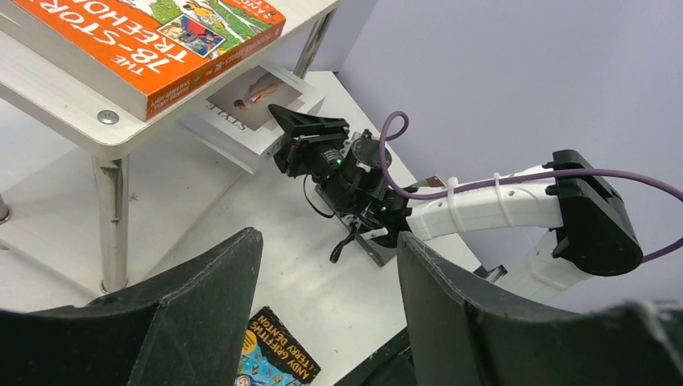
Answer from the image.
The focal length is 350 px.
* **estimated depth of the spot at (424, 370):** 0.100 metres
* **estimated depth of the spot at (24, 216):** 0.420 metres
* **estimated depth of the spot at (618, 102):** 0.639 metres
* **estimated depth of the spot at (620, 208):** 0.381 metres
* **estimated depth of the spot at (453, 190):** 0.447 metres
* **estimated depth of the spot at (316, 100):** 0.603 metres
